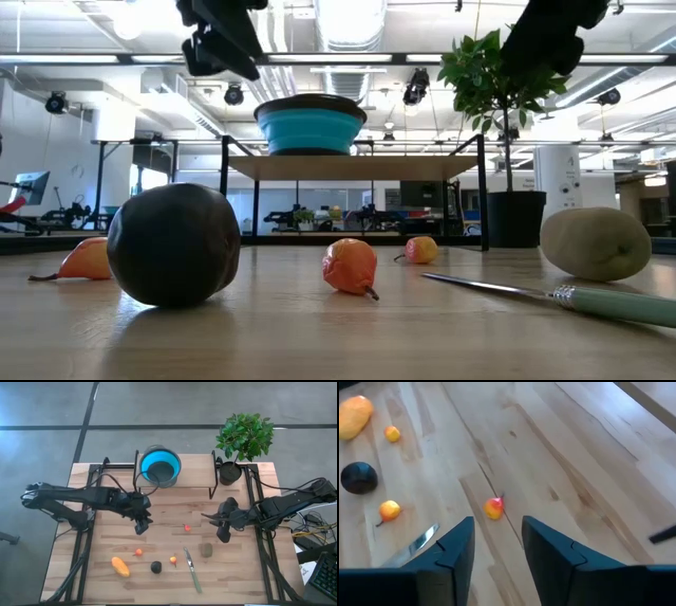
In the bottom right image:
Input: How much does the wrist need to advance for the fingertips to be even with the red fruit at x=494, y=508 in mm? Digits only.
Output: 179
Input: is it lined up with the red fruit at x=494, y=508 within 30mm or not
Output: No.
